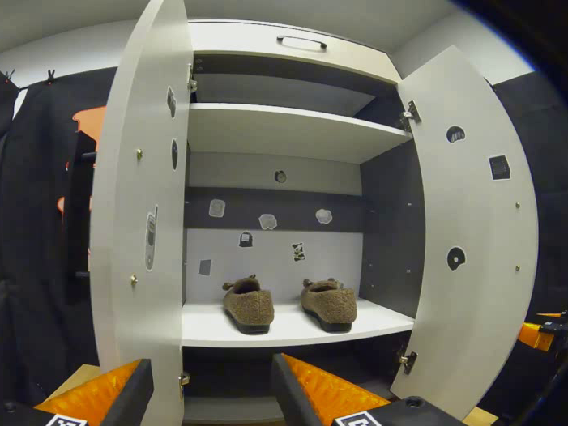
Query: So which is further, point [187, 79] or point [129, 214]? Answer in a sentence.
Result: That's point [187, 79].
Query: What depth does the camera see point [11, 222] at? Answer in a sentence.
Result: That's 507 mm.
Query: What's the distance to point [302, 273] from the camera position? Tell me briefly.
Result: About 716 mm.
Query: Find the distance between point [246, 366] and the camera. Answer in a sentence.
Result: That's 539 mm.
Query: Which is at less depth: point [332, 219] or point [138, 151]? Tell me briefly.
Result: Should be point [138, 151].
